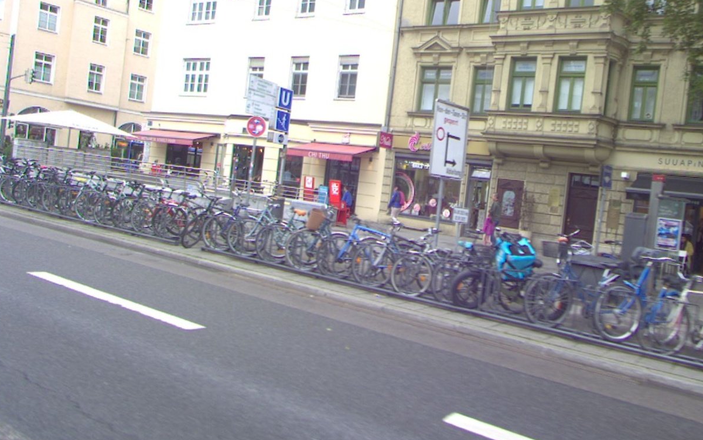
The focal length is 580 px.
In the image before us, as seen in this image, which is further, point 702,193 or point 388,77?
point 388,77

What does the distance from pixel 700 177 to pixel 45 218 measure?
17990 mm

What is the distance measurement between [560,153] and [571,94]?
6.15 feet

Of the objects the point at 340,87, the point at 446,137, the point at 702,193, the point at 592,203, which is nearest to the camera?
the point at 446,137

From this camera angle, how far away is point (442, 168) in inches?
493

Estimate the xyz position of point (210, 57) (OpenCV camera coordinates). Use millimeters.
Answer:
(-7179, -8062, 30437)

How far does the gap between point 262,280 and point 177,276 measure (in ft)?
4.18

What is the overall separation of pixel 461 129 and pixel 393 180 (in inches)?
421

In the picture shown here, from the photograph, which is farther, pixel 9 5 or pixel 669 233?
pixel 9 5

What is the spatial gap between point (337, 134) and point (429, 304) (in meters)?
17.8

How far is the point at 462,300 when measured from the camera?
800cm

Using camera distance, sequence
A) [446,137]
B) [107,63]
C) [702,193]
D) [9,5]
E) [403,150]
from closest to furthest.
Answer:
1. [446,137]
2. [702,193]
3. [403,150]
4. [9,5]
5. [107,63]

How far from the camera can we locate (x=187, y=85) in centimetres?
3216

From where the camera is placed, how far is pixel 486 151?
68.5ft

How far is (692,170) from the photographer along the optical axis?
17.0 meters

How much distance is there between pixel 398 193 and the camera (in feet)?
68.4

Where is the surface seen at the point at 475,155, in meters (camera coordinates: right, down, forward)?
(4.68, -2.33, 21.33)

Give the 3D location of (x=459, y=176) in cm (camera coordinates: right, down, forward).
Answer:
(247, -95, 1296)

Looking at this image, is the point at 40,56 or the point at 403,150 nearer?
the point at 403,150

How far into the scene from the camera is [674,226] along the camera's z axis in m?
11.4

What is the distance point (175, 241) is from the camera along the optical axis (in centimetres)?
1171

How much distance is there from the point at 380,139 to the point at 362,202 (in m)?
3.02

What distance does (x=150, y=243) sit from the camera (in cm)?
1166
